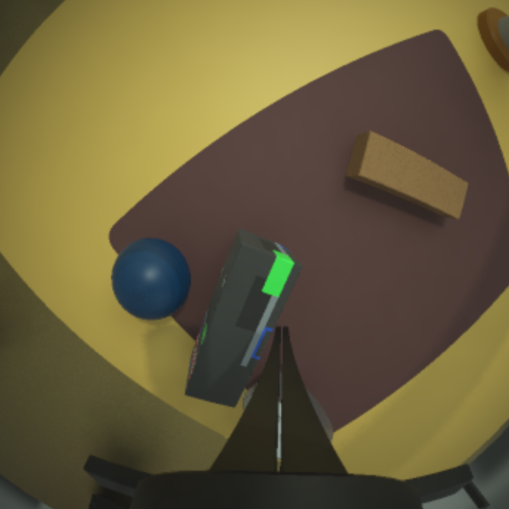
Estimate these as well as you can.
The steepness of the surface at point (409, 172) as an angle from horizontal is 0°.
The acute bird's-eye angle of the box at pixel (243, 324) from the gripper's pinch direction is 67°.
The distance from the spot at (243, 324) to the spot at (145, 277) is 6.7 cm.
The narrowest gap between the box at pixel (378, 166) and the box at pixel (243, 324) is 7.4 cm.
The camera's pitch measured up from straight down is 15°.
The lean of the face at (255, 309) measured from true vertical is 90°.
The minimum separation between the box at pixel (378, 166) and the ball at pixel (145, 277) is 13.4 cm.
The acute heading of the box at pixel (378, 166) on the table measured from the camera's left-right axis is 14°.
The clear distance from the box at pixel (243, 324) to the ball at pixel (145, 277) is 1.9 cm.
